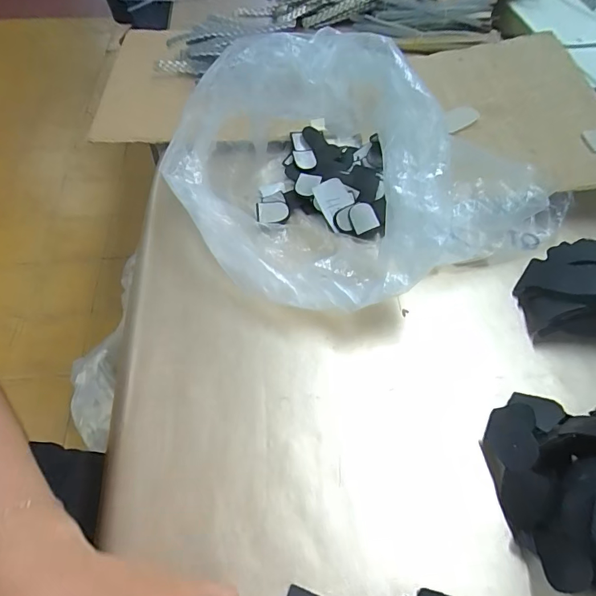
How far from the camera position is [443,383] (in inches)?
13.45

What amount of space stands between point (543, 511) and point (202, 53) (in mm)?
597

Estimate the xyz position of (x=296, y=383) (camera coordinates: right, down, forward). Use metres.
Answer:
(-0.001, 0.067, 0.338)

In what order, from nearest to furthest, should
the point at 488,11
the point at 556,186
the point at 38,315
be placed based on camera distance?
1. the point at 556,186
2. the point at 488,11
3. the point at 38,315

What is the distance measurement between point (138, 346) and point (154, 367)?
2.4 cm

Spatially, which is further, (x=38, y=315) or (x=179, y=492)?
(x=38, y=315)

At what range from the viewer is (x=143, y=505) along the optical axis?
0.929 feet

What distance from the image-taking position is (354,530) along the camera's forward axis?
27.8 centimetres

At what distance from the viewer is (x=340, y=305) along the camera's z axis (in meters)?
0.347

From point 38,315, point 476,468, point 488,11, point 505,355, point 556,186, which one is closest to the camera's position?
point 476,468

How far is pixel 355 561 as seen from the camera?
0.268 metres

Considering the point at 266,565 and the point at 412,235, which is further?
the point at 412,235

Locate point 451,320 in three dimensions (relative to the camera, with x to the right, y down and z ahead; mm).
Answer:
(134, 20, 375)

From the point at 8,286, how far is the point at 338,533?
1.366 meters

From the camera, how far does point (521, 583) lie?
260 mm

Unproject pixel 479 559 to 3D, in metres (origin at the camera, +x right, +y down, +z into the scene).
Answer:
(0.113, 0.163, 0.267)

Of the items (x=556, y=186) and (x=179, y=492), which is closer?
(x=179, y=492)

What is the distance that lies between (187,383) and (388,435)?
158 millimetres

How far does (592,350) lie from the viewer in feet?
1.159

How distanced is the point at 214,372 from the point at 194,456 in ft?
0.212

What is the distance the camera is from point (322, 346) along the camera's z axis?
35.9 centimetres

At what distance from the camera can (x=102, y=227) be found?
4.722 ft

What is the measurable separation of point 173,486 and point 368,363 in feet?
0.562
